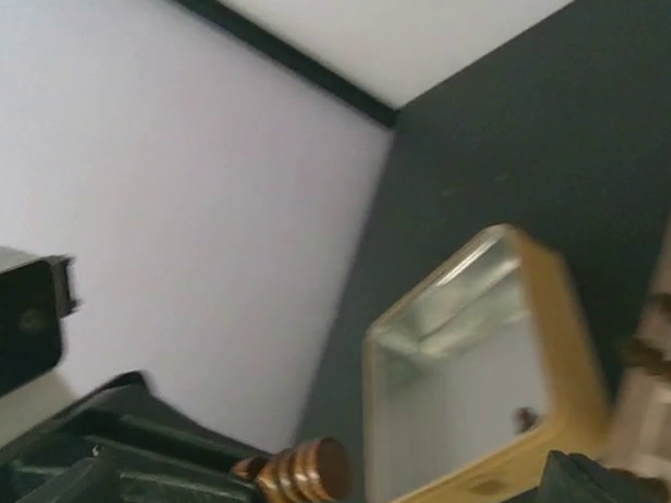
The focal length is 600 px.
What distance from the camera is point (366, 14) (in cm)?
78.5

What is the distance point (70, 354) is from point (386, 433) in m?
0.420

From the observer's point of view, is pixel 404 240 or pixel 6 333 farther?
pixel 404 240

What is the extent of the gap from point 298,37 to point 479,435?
2.071 feet

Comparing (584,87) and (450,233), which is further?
(450,233)

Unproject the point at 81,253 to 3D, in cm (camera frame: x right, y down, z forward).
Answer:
(-31.9, 0.3, 73.6)

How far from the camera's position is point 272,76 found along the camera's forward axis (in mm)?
891

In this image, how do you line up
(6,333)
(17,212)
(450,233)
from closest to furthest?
1. (6,333)
2. (450,233)
3. (17,212)

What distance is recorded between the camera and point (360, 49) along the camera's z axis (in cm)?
85.3

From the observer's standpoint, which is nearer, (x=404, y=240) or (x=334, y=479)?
(x=334, y=479)

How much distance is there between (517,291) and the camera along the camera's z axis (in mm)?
503

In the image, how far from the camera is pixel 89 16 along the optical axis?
783 mm

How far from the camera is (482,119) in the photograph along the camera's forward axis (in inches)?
26.74

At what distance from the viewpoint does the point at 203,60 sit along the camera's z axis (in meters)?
0.846

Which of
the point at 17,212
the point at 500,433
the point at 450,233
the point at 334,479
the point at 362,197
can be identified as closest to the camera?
the point at 334,479

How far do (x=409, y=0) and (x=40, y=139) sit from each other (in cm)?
48.6

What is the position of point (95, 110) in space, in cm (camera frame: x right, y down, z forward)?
(-31.1, -18.2, 76.9)

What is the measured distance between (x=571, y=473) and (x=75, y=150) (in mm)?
776

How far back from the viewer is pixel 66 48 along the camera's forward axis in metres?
0.764

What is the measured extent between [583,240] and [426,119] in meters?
0.387

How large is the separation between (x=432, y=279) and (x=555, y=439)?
0.199m

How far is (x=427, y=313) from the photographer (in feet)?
1.824

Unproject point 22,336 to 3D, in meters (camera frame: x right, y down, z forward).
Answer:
(-0.105, 0.028, 0.193)
